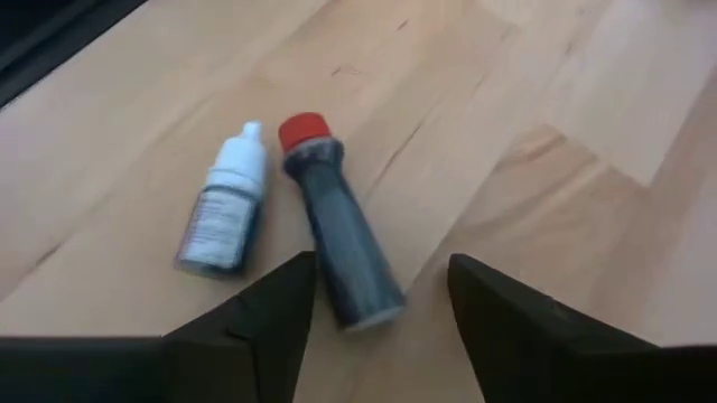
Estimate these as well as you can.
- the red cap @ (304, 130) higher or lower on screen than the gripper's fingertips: Higher
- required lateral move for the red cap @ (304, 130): Left
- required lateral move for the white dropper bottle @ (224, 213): Left
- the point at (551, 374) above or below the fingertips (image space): Below
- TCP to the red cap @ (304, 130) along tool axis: 12 millimeters
